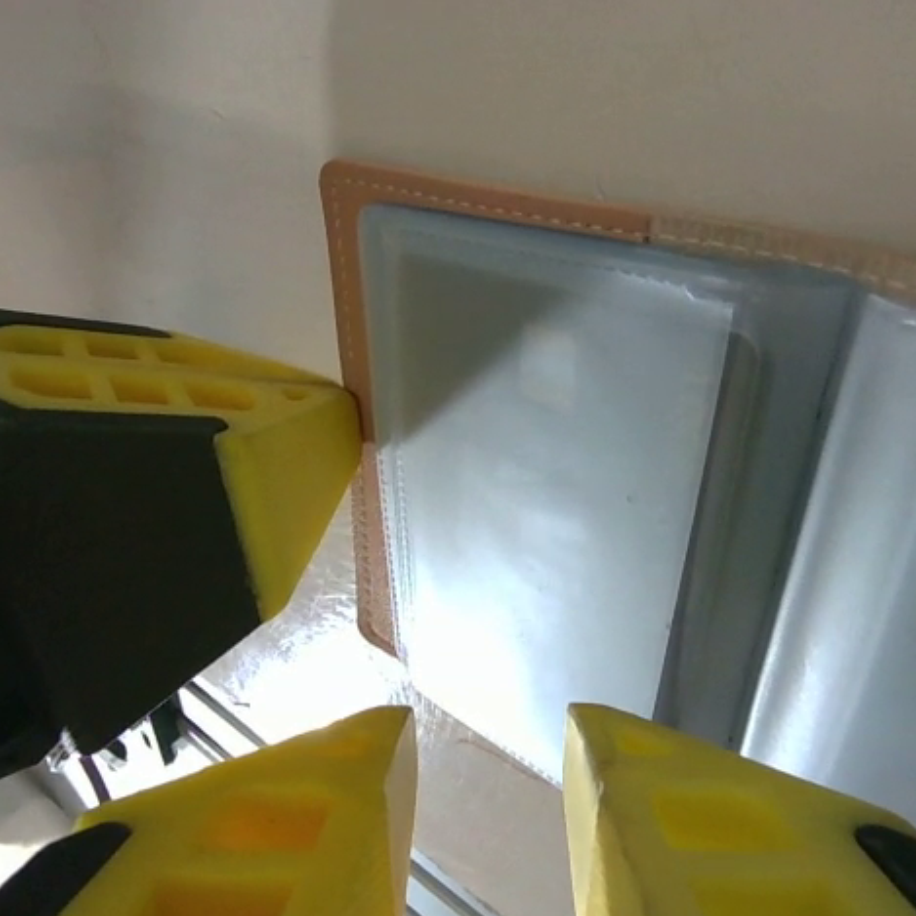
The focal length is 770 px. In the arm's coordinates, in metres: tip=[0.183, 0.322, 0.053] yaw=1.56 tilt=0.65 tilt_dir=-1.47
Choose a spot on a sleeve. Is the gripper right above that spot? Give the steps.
Sleeve: pixel (545, 508)
Going straight down, the gripper lands at: (613, 614)
Error right in the image ≈ -0.013 m
Error up in the image ≈ 0.013 m
Image right, in the arm's axes = (cos(yaw), sin(yaw)) = (cos(1.56), sin(1.56)) = (0.011, 1.000)
Image up, in the arm's axes = (-sin(yaw), cos(yaw)) = (-1.000, 0.011)
Move = error right * image right + error up * image up = -0.013 * (0.011, 1.000) + 0.013 * (-1.000, 0.011) = (-0.013, -0.013) m
New position = tip + move = (0.183, 0.322) + (-0.013, -0.013) = (0.170, 0.309) m
Length of the move = sqrt((-0.013)^2 + (-0.013)^2) = 0.018 m
Lined up (within 0.02 m)? 0.018 < 0.02, so yes
